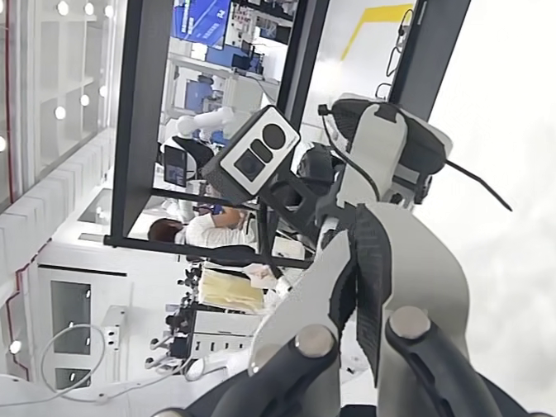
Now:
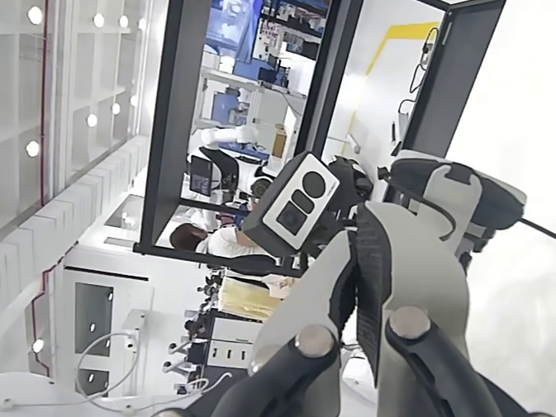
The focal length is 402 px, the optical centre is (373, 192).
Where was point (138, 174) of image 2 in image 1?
[110, 167]
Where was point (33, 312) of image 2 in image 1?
[8, 313]
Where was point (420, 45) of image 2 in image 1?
[395, 28]
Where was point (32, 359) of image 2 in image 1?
[10, 361]
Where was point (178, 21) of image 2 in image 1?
[140, 2]
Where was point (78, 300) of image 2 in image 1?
[55, 299]
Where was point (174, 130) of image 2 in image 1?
[142, 117]
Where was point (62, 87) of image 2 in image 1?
[27, 80]
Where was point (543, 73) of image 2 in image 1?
[520, 44]
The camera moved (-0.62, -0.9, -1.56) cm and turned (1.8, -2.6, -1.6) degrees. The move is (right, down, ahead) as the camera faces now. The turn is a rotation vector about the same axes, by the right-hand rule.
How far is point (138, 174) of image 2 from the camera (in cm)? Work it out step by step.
Same point in image 1: (110, 167)
Lens distortion: small
Without the rotation = (110, 167) rotated by (-1.8, 2.6, 1.6) degrees = (136, 173)
Parallax in x = 136 - 138 = -2 px, too small to triangulate
Depth ≈ 498.9 cm
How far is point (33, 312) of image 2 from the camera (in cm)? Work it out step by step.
Same point in image 1: (8, 313)
Lens distortion: too large to triangulate
Depth ≈ 369.0 cm
